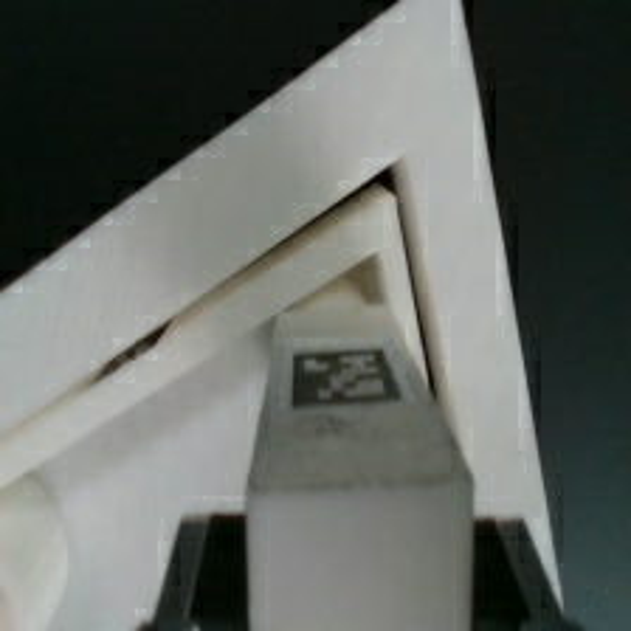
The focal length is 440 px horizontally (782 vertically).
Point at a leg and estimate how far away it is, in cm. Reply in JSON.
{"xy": [350, 452], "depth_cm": 6.5}
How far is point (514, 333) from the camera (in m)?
0.12
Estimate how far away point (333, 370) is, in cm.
8.6
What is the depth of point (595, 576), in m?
0.16
